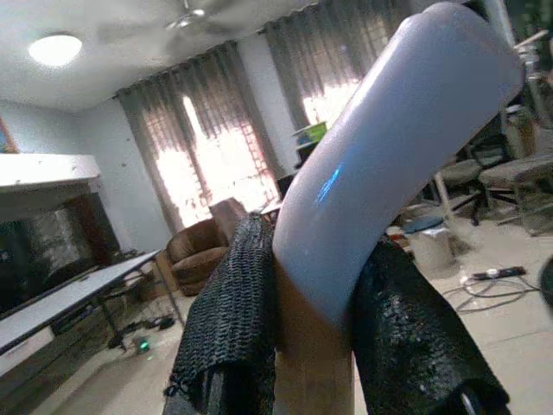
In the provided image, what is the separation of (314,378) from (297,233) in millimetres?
36

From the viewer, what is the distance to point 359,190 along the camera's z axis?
0.070 m

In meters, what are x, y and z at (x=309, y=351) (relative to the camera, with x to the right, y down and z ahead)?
(0.007, 0.033, 0.079)

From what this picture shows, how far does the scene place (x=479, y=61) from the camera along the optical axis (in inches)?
2.57

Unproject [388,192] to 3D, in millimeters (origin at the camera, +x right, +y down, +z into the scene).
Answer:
(22, -3, 70)

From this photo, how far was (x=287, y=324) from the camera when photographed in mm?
78

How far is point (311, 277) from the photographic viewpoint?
0.238 ft

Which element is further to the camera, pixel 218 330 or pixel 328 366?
pixel 328 366

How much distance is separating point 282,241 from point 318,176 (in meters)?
0.016

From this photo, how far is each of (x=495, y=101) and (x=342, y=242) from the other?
40mm

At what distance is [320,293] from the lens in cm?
7.3

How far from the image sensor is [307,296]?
74mm

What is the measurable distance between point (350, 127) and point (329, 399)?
2.51 inches

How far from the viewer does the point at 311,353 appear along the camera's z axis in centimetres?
7.9

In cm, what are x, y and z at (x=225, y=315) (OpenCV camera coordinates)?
(-0.9, 1.9, 6.1)

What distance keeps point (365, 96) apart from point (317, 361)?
0.192ft

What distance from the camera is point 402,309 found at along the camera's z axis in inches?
2.45

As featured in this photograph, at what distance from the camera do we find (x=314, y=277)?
0.237ft

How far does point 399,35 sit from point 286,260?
2.04 inches
